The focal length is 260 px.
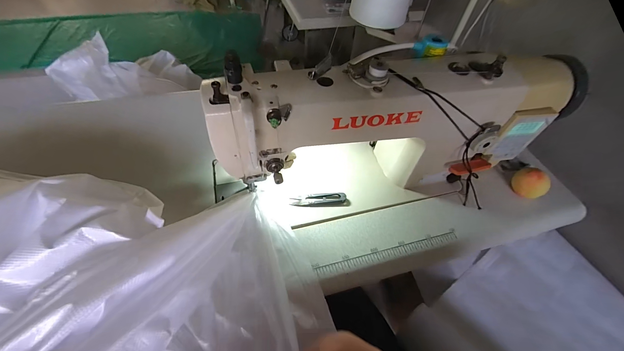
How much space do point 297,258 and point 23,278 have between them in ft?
1.03

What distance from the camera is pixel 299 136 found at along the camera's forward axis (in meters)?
0.34

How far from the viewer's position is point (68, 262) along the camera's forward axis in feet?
0.94

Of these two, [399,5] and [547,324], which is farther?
[399,5]

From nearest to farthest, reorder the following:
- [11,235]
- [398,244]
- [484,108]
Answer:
[11,235]
[484,108]
[398,244]

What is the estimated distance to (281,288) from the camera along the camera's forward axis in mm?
373

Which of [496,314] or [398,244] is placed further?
[496,314]

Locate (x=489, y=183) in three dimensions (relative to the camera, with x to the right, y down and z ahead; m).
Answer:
(0.380, 0.017, 0.561)

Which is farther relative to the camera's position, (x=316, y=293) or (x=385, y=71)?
(x=316, y=293)

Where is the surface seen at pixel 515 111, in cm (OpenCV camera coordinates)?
(31.5, -9.9, 40.7)

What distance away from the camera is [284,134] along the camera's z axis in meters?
0.33

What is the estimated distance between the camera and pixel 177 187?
48.2cm

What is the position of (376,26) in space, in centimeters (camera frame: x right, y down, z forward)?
(18.9, -43.7, 76.8)

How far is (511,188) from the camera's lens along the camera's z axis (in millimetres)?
540

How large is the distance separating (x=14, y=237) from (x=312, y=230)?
1.233ft

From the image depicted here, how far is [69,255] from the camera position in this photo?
0.947 ft

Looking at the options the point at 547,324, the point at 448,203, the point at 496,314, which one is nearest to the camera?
the point at 448,203

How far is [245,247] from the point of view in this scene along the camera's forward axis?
408 mm

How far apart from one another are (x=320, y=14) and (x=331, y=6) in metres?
0.05

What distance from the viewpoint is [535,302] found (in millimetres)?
632

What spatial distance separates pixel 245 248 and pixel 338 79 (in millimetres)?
282

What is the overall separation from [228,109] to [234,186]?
22.0cm

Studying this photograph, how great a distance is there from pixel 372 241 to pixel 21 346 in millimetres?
416
